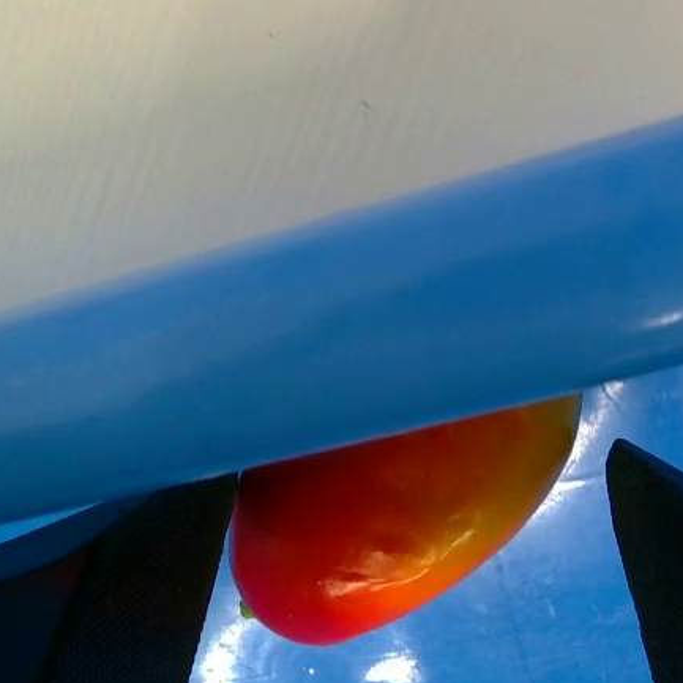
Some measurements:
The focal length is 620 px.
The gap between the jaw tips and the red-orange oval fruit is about 2.6 cm.
